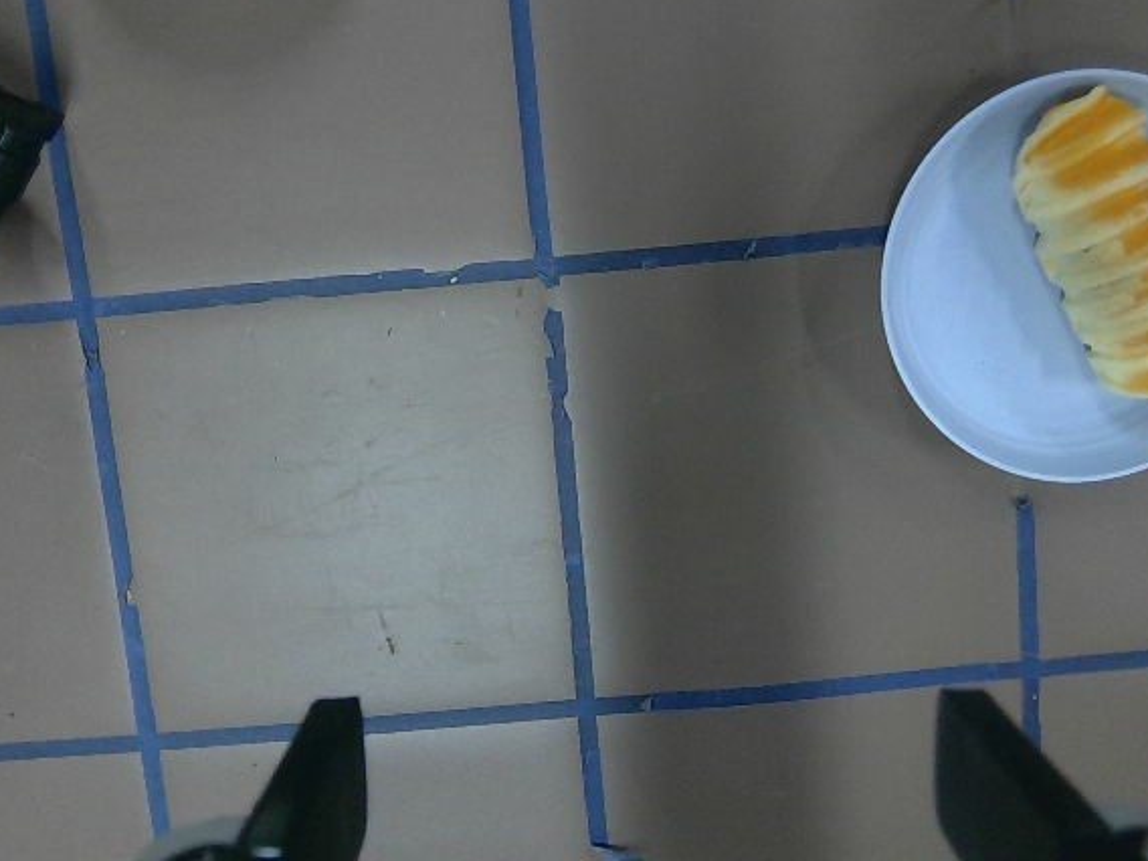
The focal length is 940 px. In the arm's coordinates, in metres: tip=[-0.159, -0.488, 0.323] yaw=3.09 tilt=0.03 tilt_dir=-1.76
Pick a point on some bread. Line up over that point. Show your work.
Bread: pixel (1120, 239)
Where the gripper would land: (595, 436)
Error right in the image ~ 0.243 m
Error up in the image ~ 0.093 m
Image right, in the arm's axes = (cos(yaw), sin(yaw)) = (cos(3.09), sin(3.09)) = (-0.999, 0.052)
Image up, in the arm's axes = (-sin(yaw), cos(yaw)) = (-0.052, -0.999)
Move = error right * image right + error up * image up = 0.243 * (-0.999, 0.052) + 0.093 * (-0.052, -0.999) = (-0.248, -0.080) m
Target = tip + move = (-0.159, -0.488) + (-0.248, -0.080) = (-0.407, -0.568) m
Length of the move = sqrt((-0.248)**2 + (-0.080)**2) = 0.261 m
Lined up before the move (within 0.02 m)? 0.261 >= 0.02, so no
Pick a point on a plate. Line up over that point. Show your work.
Plate: pixel (969, 328)
Where the gripper would land: (595, 436)
Error right in the image ~ 0.192 m
Error up in the image ~ 0.052 m
Image right, in the arm's axes = (cos(yaw), sin(yaw)) = (cos(3.09), sin(3.09)) = (-0.999, 0.052)
Image up, in the arm's axes = (-sin(yaw), cos(yaw)) = (-0.052, -0.999)
Move = error right * image right + error up * image up = 0.192 * (-0.999, 0.052) + 0.052 * (-0.052, -0.999) = (-0.195, -0.042) m
Target = tip + move = (-0.159, -0.488) + (-0.195, -0.042) = (-0.354, -0.530) m
Length of the move = sqrt((-0.195)**2 + (-0.042)**2) = 0.199 m
Lined up before the move (within 0.02 m)? 0.199 >= 0.02, so no
